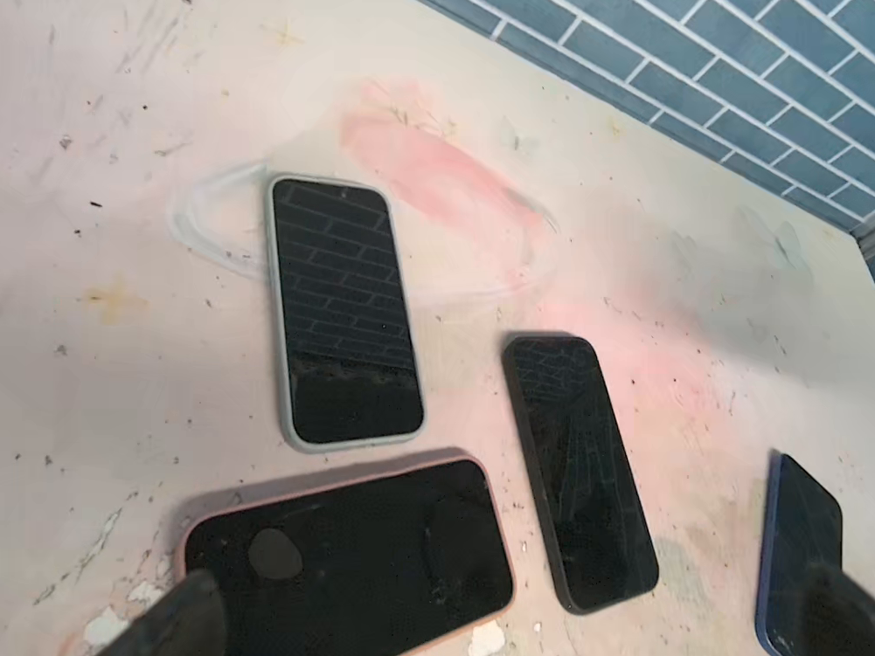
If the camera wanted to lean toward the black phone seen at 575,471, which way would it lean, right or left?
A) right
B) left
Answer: A
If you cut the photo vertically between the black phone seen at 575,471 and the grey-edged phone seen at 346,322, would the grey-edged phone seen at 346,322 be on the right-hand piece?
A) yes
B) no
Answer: B
